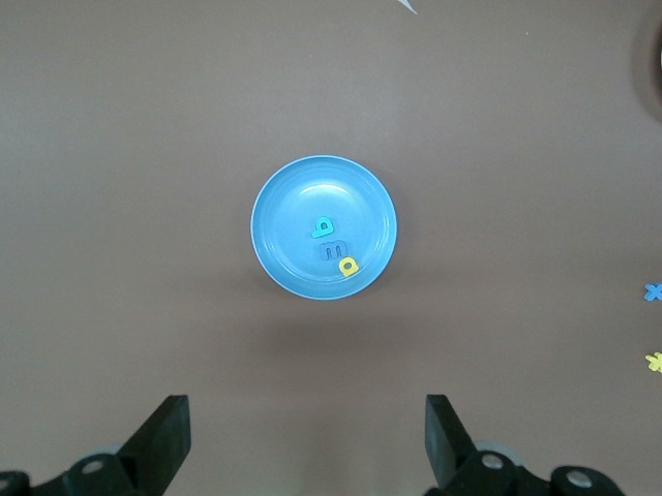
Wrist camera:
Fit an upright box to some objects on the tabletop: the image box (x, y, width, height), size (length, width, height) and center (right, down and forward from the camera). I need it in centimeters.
blue plate: [251, 155, 146, 145]; [19.2, 19.1, 2.0]; [-0.9, -2.7, 55.6] cm

